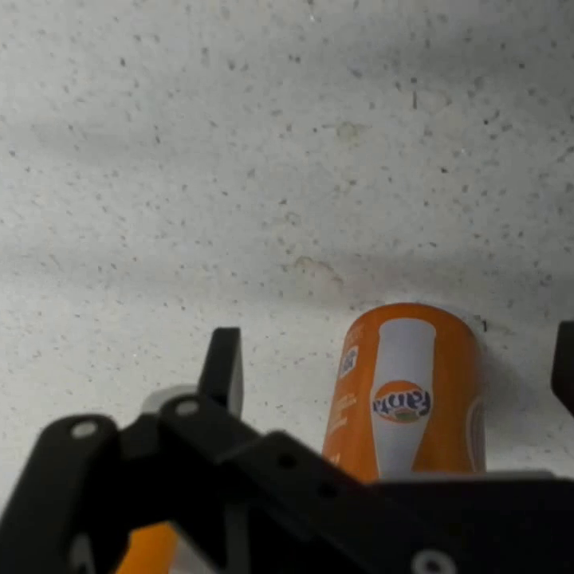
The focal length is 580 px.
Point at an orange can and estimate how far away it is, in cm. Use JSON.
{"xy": [405, 429], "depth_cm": 17.0}
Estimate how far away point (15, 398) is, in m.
0.329
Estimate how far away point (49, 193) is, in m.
0.231
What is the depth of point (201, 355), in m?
0.271
